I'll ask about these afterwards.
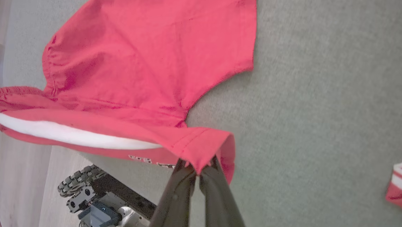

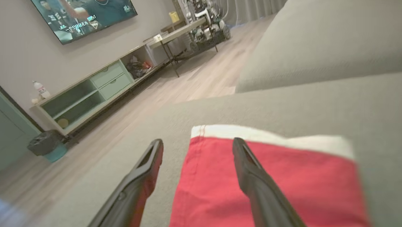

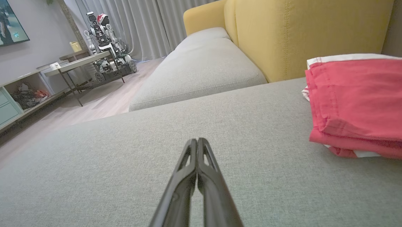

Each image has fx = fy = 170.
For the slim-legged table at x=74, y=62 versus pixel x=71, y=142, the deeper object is the slim-legged table at x=74, y=62.
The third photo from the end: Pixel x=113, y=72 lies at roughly 0.260 m from the camera.
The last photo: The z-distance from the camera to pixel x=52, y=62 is 2.430 m.
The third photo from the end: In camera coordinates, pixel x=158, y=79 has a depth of 0.236 m.
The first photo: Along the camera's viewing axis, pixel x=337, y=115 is 0.187 m out.
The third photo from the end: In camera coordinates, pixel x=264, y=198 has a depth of 0.211 m.
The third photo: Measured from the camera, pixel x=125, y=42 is 3.736 m away.
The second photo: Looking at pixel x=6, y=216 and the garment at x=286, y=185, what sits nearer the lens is the garment at x=286, y=185.
